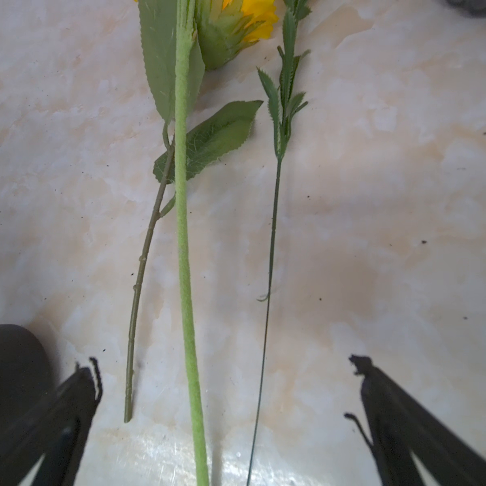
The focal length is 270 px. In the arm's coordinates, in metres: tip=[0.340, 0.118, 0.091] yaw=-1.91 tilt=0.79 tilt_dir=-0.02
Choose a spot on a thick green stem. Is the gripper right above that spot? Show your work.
Thick green stem: pixel (186, 31)
Where the gripper would land: (267, 356)
Offset right in the image ≈ -0.033 m
Offset up in the image ≈ 0.178 m
Image right, in the arm's axes = (cos(yaw), sin(yaw)) = (cos(-1.91), sin(-1.91)) = (-0.333, -0.943)
Image up, in the arm's axes = (-sin(yaw), cos(yaw)) = (0.943, -0.333)
Move = offset right * image right + offset up * image up = -0.033 * (-0.333, -0.943) + 0.178 * (0.943, -0.333) = (0.179, -0.028) m
Goal = tip + move = (0.340, 0.118) + (0.179, -0.028) = (0.519, 0.090) m
Distance to move = sqrt(0.179^2 + (-0.028)^2) = 0.181 m
Lined up (within 0.02 m)? 0.181 >= 0.02, so no
